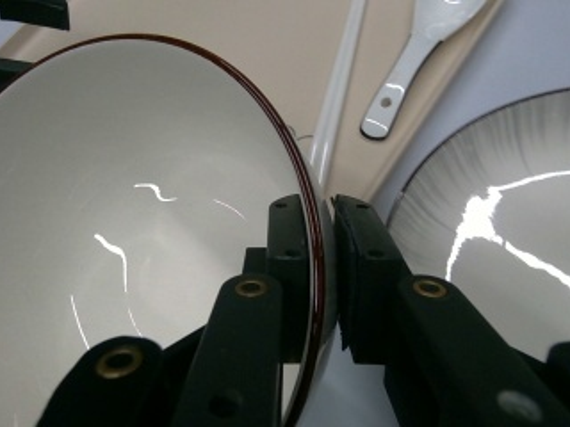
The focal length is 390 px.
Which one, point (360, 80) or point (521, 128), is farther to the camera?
point (360, 80)

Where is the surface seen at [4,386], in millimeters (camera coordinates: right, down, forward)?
(-117, 73, 160)

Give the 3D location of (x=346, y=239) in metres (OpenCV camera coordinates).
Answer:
(0.014, 0.006, 0.088)

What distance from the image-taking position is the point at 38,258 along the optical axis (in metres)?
0.177

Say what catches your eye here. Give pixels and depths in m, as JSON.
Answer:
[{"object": "plate", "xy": [551, 203], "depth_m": 0.178}, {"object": "bowl", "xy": [88, 221], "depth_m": 0.180}]

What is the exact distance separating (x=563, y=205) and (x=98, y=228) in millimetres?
216

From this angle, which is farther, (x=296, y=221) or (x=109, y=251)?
(x=109, y=251)

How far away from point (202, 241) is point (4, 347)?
96mm

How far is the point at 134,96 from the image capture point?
0.147 m

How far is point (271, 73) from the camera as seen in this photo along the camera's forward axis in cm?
26.1

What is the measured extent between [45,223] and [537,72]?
263mm

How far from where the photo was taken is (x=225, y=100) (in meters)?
0.124

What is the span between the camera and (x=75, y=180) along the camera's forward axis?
6.80 inches

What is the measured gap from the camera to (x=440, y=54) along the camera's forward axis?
229 mm

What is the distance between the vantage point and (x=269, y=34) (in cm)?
27.7

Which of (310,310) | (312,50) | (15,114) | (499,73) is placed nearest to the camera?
(310,310)

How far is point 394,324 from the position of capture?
72 millimetres

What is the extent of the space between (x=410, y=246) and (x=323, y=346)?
4.08 inches
